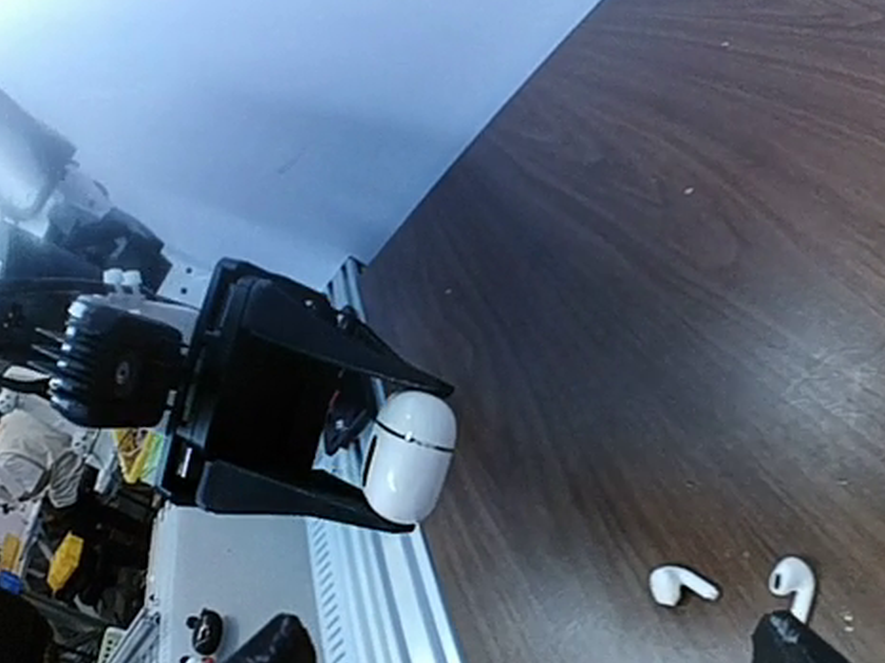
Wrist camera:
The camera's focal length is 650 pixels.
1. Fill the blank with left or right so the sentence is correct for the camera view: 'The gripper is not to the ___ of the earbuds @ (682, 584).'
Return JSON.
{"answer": "right"}
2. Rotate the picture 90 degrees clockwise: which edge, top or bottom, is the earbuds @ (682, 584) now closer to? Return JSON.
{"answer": "bottom"}
